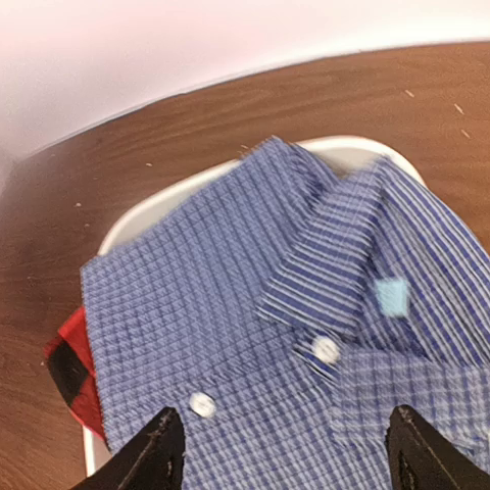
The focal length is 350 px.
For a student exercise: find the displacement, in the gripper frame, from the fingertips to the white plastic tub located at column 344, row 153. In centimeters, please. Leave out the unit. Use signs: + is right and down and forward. (4.4, -4.9, 18.6)
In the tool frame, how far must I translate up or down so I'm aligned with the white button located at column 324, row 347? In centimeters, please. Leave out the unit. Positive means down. 3.6
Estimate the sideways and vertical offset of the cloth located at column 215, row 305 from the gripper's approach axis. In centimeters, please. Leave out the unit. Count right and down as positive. (-4.2, 3.3)
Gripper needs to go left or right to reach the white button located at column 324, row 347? right
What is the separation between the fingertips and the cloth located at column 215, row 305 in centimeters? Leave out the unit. 12.6
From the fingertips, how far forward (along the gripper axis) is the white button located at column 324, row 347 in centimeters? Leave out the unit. 7.9
